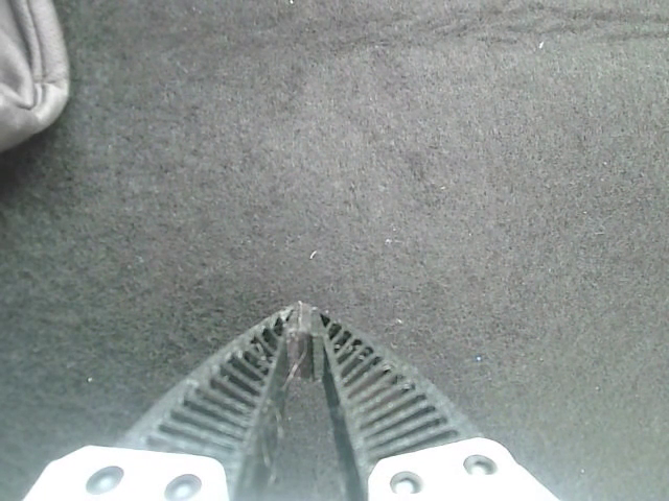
> From this vantage point, how far off is the spot at pixel x=99, y=381? [cm]
14.8
> closer to camera: the spot at pixel x=229, y=162 or the spot at pixel x=625, y=94?
spot at pixel x=229, y=162
> Of the spot at pixel x=470, y=88 and the spot at pixel x=56, y=203, which is a longer way from the camera?
spot at pixel x=470, y=88
> Determine whether the spot at pixel x=222, y=64 is positioned at a distance of less than 26 centimeters from the camera. Answer yes or no.
yes
> What's the distance to the spot at pixel x=158, y=79 from the camera position? [cm]
17.2
> Quick check: how far is the spot at pixel x=56, y=203 from the spot at pixel x=470, y=88? [cm]
16.1
> Estimate, in the real 3D scene, the distance from the spot at pixel x=229, y=162 to the spot at pixel x=625, y=94. [cm]
17.6
